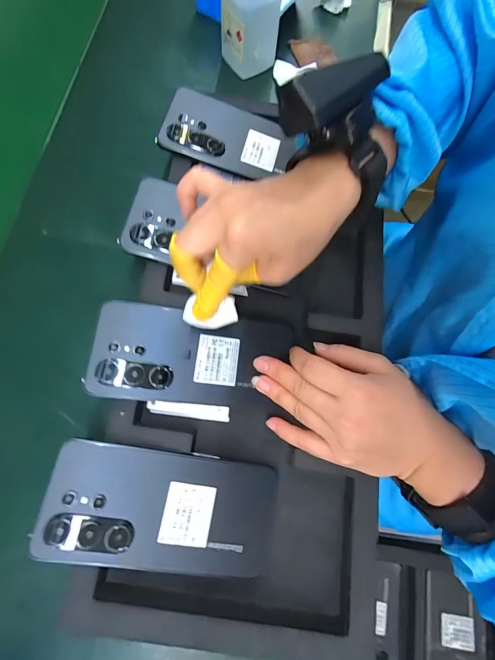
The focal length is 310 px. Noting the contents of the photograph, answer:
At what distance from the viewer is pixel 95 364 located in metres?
0.25

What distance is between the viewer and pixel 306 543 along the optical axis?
0.26 metres

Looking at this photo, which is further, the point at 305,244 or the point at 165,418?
the point at 165,418

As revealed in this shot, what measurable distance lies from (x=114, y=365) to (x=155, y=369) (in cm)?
3.2

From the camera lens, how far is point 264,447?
274 millimetres

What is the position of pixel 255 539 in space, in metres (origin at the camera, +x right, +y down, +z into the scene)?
(0.006, 0.161, 0.259)

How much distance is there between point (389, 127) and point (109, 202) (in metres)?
0.28

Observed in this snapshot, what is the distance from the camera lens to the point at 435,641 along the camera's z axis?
46.5cm

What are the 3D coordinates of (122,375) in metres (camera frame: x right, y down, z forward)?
(-0.100, 0.035, 0.253)

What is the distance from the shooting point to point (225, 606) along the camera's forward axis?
0.825 ft

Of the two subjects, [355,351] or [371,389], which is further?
[355,351]

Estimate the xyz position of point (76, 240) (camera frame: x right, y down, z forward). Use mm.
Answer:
(-179, -95, 317)

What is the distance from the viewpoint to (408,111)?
0.19 metres

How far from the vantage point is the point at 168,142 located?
0.29 meters

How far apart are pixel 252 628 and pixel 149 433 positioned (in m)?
0.15

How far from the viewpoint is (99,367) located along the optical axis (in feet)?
0.82

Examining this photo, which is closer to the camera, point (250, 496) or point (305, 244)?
point (305, 244)

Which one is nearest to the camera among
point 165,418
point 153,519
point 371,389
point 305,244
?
point 305,244

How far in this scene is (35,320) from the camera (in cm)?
29.8

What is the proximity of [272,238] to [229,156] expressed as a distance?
17.7cm

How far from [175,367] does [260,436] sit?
0.09 metres

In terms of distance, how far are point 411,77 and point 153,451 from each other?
1.044 ft

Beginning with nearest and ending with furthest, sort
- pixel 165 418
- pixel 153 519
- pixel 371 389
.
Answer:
pixel 371 389 < pixel 153 519 < pixel 165 418
